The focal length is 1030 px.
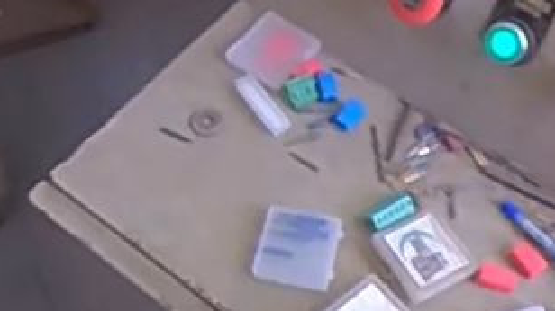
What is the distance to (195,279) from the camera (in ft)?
2.29

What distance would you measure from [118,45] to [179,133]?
4.220 feet

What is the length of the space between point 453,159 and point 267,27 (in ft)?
0.58

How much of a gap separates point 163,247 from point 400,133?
19.0 centimetres

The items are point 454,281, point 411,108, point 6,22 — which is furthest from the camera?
point 6,22

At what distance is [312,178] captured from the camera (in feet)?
2.38

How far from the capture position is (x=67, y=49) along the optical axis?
6.543 ft

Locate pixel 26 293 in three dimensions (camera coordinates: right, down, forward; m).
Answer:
(-0.441, 0.244, 1.807)

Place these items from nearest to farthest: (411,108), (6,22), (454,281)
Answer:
(454,281), (411,108), (6,22)

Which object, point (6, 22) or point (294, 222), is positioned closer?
point (294, 222)

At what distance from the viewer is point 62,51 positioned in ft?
6.52

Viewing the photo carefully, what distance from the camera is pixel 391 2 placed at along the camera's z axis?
0.71 meters

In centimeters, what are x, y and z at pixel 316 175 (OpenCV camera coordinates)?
(2.7, 1.4, 73.1)

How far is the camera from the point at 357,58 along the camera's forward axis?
771mm

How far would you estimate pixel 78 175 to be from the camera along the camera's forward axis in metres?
0.74

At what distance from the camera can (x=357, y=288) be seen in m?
0.67

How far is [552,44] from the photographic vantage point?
0.69 metres

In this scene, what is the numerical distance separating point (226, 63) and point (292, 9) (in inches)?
2.61

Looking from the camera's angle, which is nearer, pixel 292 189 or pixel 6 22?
pixel 292 189

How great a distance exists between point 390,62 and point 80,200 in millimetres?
246

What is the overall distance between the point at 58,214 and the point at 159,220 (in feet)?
0.24

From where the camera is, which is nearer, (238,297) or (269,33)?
(238,297)

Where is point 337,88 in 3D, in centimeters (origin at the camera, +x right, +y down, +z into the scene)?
(4.5, -4.9, 76.5)
